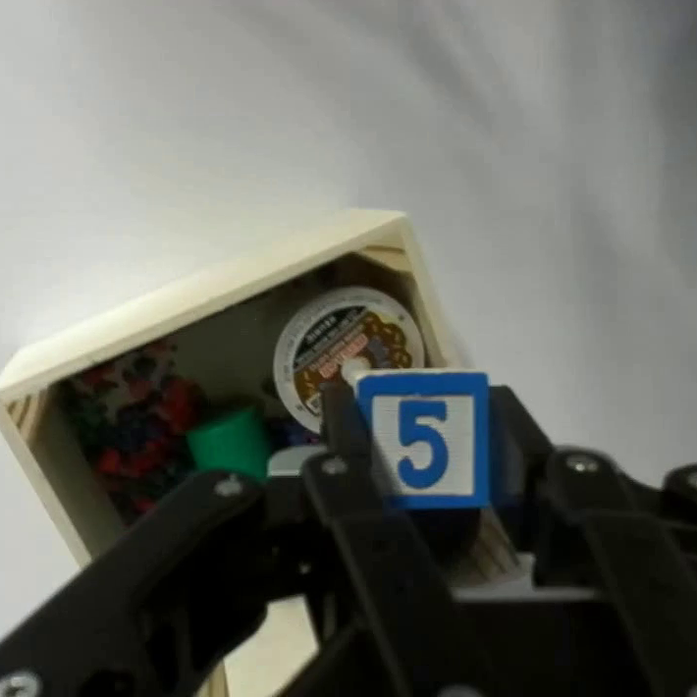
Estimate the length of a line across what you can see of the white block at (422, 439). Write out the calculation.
Physical size ≈ 3.1 cm
Edges: (421, 370), (424, 509)
Size in pixels = √((424 − 421)² + (509 − 370)²) = 139 px
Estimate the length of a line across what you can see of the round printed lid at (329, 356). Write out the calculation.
Physical size ≈ 4.7 cm
Edges: (278, 389), (405, 308)
Size in pixels = √((405 − 278)² + (389 − 308)²) = 151 px
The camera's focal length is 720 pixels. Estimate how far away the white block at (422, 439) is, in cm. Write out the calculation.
Distance from the camera = focal length × physical size ÷ size in pixels = 720 × 3.1 ÷ 139 = 16.1 cm
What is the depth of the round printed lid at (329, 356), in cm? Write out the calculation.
Distance from the camera = focal length × physical size ÷ size in pixels = 720 × 4.7 ÷ 151 = 22.4 cm
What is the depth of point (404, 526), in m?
0.102
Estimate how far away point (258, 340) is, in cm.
26.6
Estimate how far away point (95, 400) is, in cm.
25.9
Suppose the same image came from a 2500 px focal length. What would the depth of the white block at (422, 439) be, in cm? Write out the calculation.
Distance from the camera = focal length × physical size ÷ size in pixels = 2500 × 3.1 ÷ 139 = 55.8 cm
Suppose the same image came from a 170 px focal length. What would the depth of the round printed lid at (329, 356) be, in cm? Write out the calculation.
Distance from the camera = focal length × physical size ÷ size in pixels = 170 × 4.7 ÷ 151 = 5.3 cm
